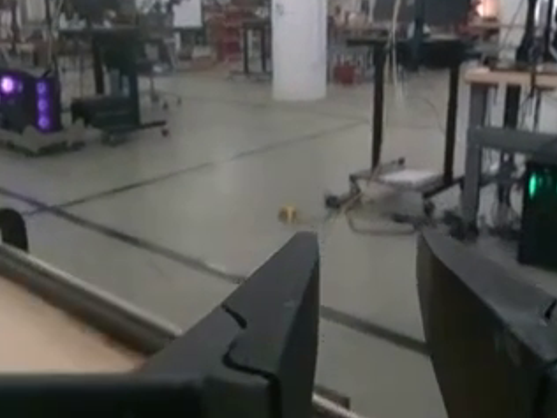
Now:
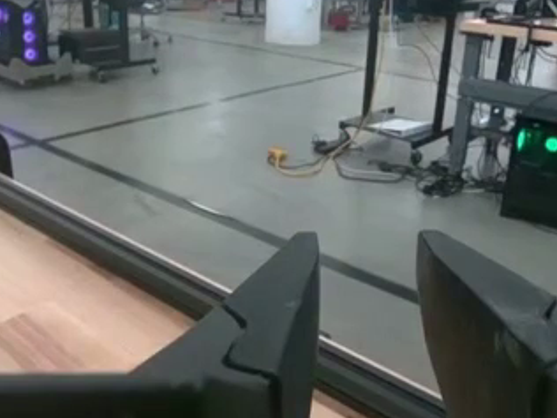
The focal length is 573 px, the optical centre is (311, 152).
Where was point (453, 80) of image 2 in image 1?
[461, 128]
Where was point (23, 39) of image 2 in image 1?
[37, 108]
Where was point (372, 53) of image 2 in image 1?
[379, 106]
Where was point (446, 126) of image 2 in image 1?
[457, 174]
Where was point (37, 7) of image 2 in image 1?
[50, 77]
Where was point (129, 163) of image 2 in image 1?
[142, 225]
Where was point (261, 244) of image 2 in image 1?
hidden
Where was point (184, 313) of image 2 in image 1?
hidden
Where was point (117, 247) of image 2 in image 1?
[131, 322]
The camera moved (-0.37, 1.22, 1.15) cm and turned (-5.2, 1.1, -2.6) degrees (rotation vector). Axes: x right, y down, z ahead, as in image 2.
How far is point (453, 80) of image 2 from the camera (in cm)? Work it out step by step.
Match in image 1: (461, 128)
Lens distortion: small
With the camera's turn undone = (461, 128) rotated by (5.2, -1.1, 2.6) degrees = (452, 82)
Disparity in y = 82 - 80 = 2 px, too small to triangulate
Estimated depth: about 354.7 cm
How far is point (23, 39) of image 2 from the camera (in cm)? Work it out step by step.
Match in image 1: (37, 108)
Lens distortion: small
With the camera's turn undone = (37, 108) rotated by (5.2, -1.1, 2.6) degrees = (23, 42)
Disparity in y = 42 - 39 = 3 px, too small to triangulate
Estimated depth: about 400.7 cm
